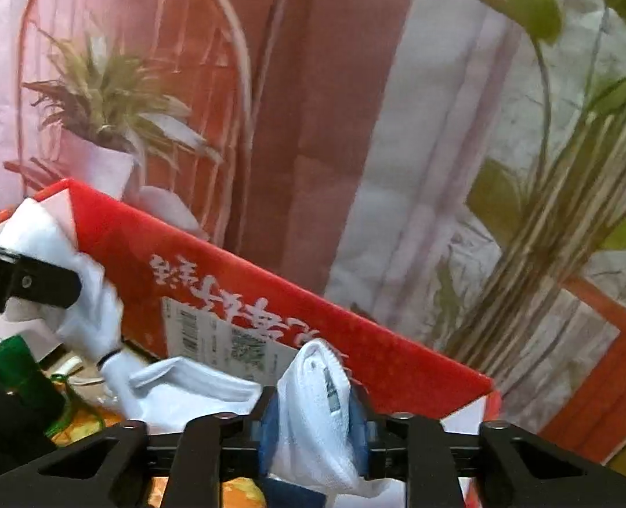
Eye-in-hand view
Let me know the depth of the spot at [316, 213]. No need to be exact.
The spot at [316, 213] sits about 42 centimeters away.
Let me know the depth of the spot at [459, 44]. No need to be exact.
The spot at [459, 44] sits about 30 centimeters away.
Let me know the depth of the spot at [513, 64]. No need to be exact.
The spot at [513, 64] sits about 28 centimeters away.
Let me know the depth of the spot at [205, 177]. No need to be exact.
The spot at [205, 177] sits about 45 centimeters away.
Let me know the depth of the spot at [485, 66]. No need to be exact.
The spot at [485, 66] sits about 30 centimeters away.
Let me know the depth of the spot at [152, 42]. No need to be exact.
The spot at [152, 42] sits about 39 centimeters away.
